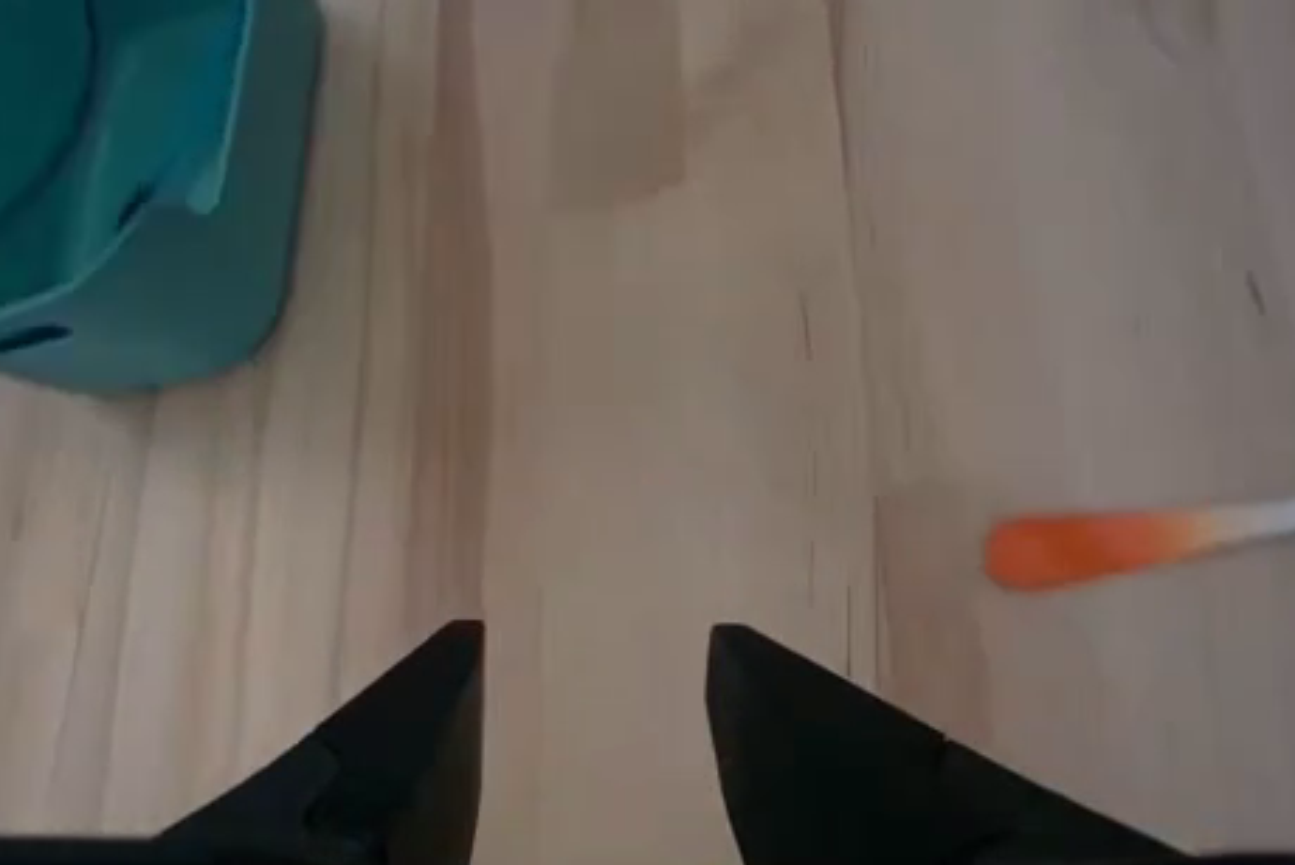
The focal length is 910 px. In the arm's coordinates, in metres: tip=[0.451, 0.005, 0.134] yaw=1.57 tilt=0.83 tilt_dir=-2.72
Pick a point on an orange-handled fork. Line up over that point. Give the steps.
Orange-handled fork: pixel (1197, 531)
Going straight down, the gripper lands at: (796, 785)
Offset right in the picture ≈ 0.094 m
Offset up in the picture ≈ 0.049 m
Picture right, in the arm's axes = (cos(yaw), sin(yaw)) = (cos(1.57), sin(1.57)) = (0.001, 1.000)
Picture up, in the arm's axes = (-sin(yaw), cos(yaw)) = (-1.000, 0.001)
Move = offset right · picture right + offset up · picture up = 0.094 · (0.001, 1.000) + 0.049 · (-1.000, 0.001) = (-0.049, 0.094) m
Goal = tip + move = (0.451, 0.005) + (-0.049, 0.094) = (0.402, 0.099) m
Length of the move = √((-0.049)² + 0.094²) = 0.106 m
Lined up before the move (within 0.02 m)? 0.106 ≥ 0.02, so no
